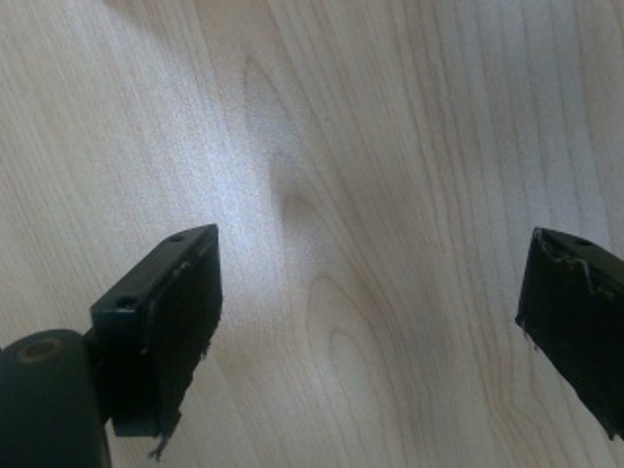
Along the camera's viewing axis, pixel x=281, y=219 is 15 centimetres out.
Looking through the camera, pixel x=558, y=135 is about 13 centimetres away.
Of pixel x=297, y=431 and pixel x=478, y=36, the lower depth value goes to pixel x=478, y=36.
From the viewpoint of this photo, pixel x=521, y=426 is 16 centimetres away.
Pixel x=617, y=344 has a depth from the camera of 7 centimetres.
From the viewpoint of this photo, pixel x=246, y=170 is 15 centimetres away.
